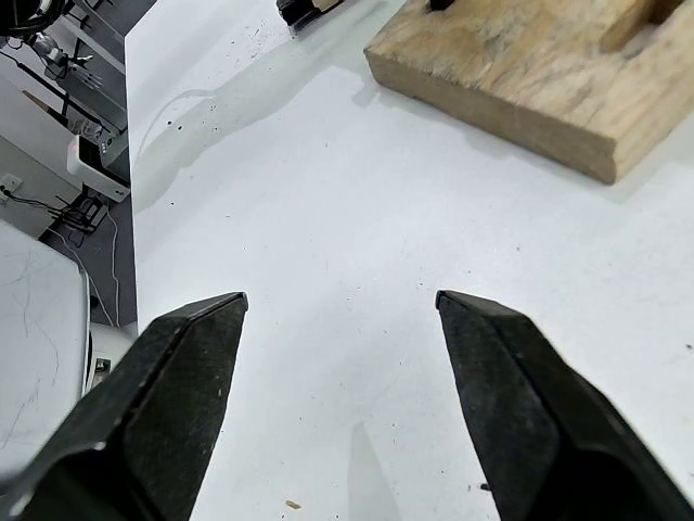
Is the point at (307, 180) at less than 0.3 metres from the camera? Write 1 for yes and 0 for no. 1
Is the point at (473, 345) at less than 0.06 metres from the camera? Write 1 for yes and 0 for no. 0
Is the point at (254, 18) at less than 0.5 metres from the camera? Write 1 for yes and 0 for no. 1
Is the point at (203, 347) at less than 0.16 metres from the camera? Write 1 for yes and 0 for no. 1
